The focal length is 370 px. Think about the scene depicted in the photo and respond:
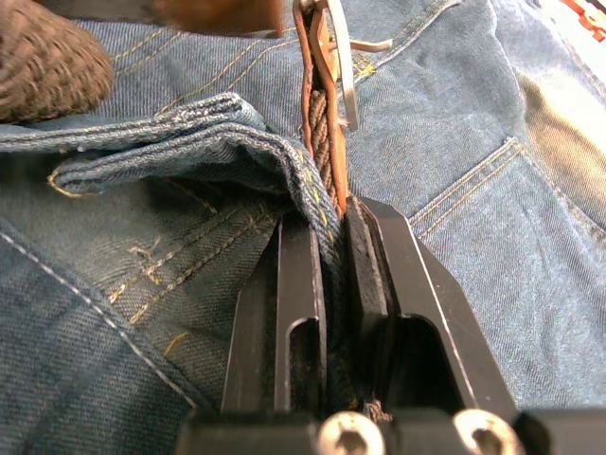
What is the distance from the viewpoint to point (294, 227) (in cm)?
7.6

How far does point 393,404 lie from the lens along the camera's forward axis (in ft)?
0.209

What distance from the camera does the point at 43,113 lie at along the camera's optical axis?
101 millimetres

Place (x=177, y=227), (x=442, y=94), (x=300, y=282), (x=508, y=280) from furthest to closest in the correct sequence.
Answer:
(x=442, y=94)
(x=508, y=280)
(x=177, y=227)
(x=300, y=282)

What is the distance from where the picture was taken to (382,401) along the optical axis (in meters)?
0.065

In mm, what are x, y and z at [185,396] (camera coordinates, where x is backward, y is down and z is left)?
(-89, 42, 28)

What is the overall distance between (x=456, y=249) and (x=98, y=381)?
0.121 meters

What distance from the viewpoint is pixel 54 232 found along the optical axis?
9.7 cm

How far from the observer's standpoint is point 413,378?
0.061 meters

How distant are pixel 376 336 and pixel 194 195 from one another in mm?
76

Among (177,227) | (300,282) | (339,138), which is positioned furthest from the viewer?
(177,227)

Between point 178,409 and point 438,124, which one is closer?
point 178,409

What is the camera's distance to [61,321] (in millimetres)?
88

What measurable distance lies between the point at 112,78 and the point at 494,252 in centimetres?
15.8

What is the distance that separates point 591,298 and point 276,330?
16.7cm

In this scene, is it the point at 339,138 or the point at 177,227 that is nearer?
the point at 339,138

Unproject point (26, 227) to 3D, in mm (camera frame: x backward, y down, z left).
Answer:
(-94, 2, 70)

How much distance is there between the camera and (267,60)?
0.523 ft

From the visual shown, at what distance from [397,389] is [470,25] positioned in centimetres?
22.2

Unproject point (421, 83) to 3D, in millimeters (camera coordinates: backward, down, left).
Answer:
(-187, -69, -61)

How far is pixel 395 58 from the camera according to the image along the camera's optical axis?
191 millimetres

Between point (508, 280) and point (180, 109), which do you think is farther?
point (508, 280)
